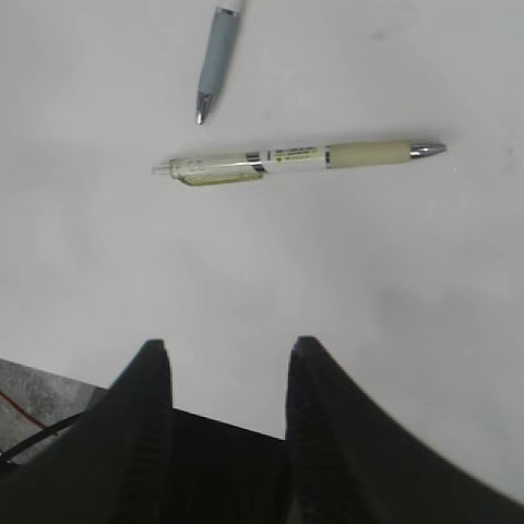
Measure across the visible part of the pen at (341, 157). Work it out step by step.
Real size: about 14.7 cm
Edge pixels: (162, 175), (446, 147)
Size in pixels = sqrt((446 - 162)^2 + (175 - 147)^2) = 285 px
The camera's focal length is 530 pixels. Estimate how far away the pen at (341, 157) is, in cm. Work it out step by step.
Depth = focal length * real size / size in pixels = 530 * 14.7 / 285 = 27.3 cm
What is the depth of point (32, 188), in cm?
32.5
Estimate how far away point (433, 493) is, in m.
0.065
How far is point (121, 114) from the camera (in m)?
0.297
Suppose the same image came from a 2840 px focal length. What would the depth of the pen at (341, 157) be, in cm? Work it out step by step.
Depth = focal length * real size / size in pixels = 2840 * 14.7 / 285 = 146.5 cm
